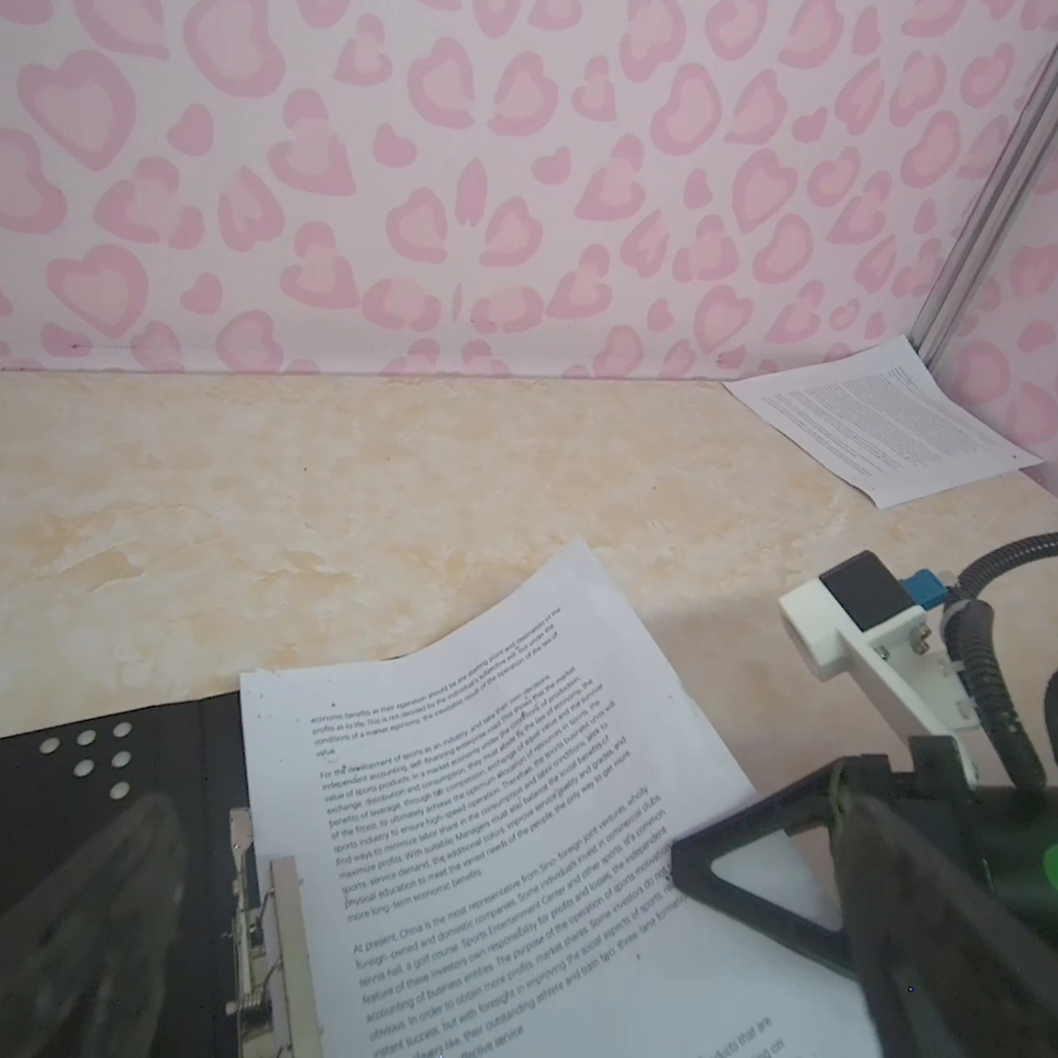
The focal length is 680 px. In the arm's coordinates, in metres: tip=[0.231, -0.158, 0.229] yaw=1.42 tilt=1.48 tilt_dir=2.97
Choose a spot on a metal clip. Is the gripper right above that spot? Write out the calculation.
Metal clip: pixel (278, 937)
Where the gripper would land: below the image
Gap right in the image ≈ -0.045 m
Gap up in the image ≈ 0.072 m
Image right, in the arm's axes = (cos(yaw), sin(yaw)) = (cos(1.42), sin(1.42)) = (0.150, 0.989)
Image up, in the arm's axes = (-sin(yaw), cos(yaw)) = (-0.989, 0.150)
Move = gap right * image right + gap up * image up = -0.045 * (0.150, 0.989) + 0.072 * (-0.989, 0.150) = (-0.078, -0.034) m
Target = tip + move = (0.231, -0.158) + (-0.078, -0.034) = (0.153, -0.192) m
Length of the move = sqrt((-0.078)^2 + (-0.034)^2) = 0.085 m
Lined up (within 0.02 m)? 0.085 >= 0.02, so no
